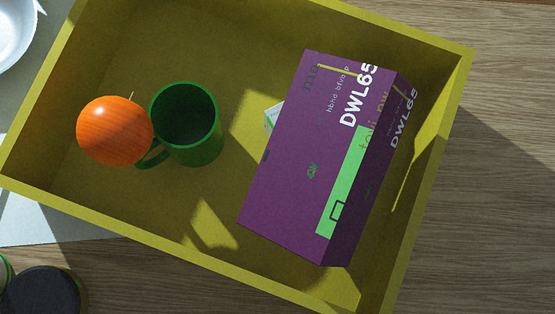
(1) Which of the box near (327, 157) and the mug near (184, 125) is at the front, depth-wise?
Solution: The box is the nearer one.
(2) Which of the spot at (245, 182) and the spot at (98, 127) is at the front, depth-wise?
Solution: The spot at (98, 127) is the nearer one.
(3) Which of the spot at (252, 63) and the spot at (407, 31) is at the front, depth-wise?
Solution: The spot at (407, 31) is the nearer one.
